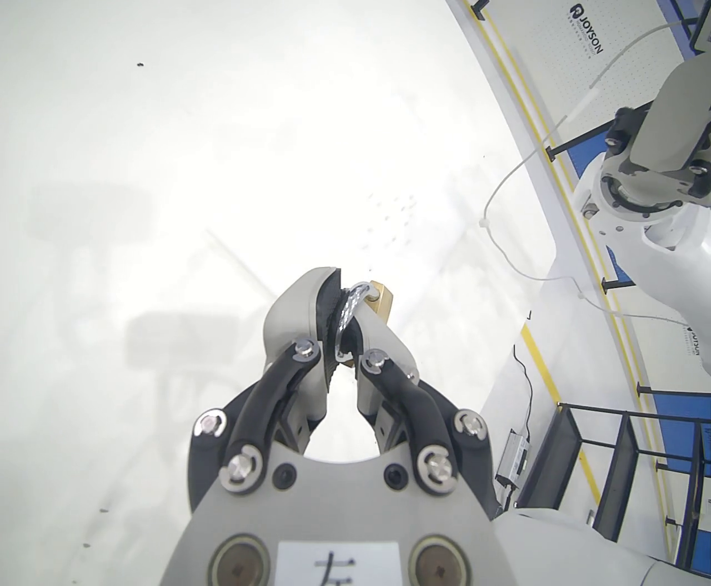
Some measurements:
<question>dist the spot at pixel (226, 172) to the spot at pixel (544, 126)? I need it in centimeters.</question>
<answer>323.3</answer>
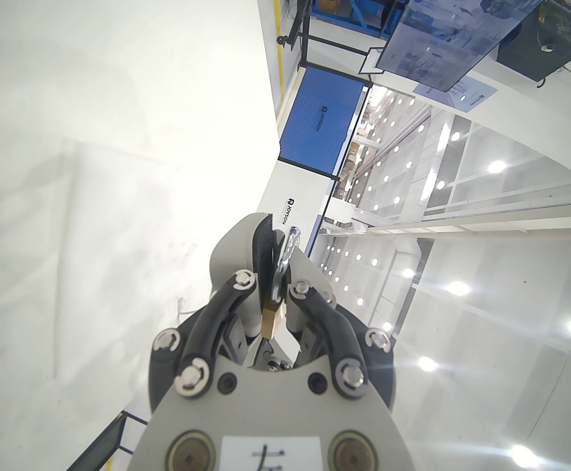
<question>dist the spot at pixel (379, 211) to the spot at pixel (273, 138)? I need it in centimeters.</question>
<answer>763.6</answer>
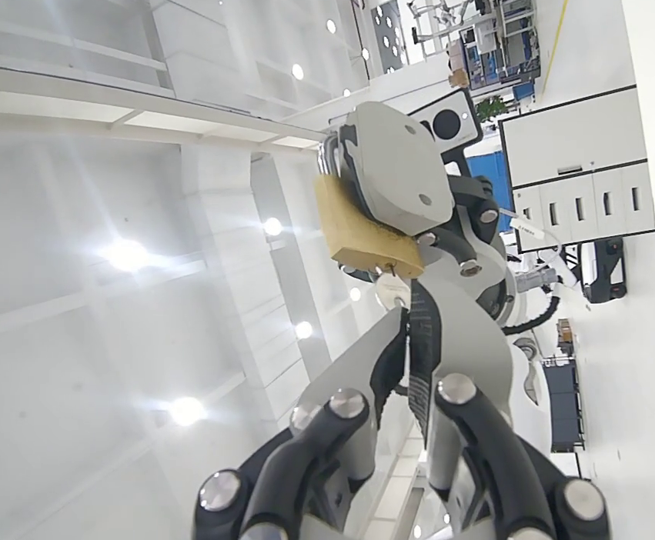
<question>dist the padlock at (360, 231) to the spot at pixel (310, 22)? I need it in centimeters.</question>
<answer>787.6</answer>
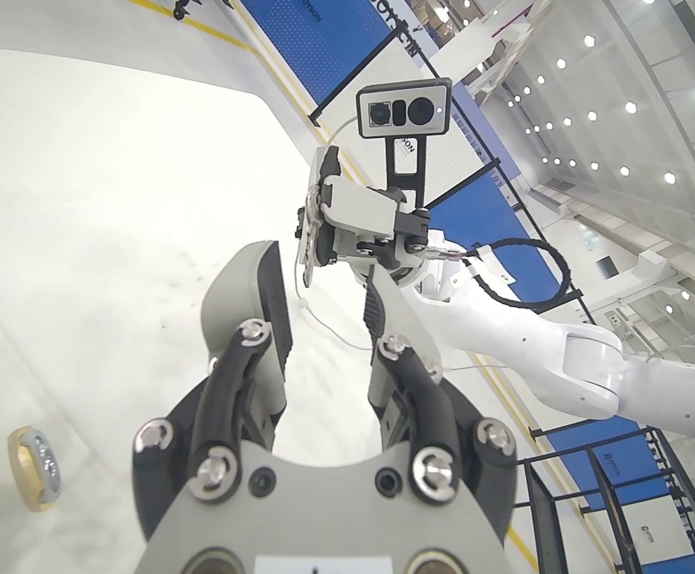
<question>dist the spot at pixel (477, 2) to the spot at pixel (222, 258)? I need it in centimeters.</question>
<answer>685.0</answer>
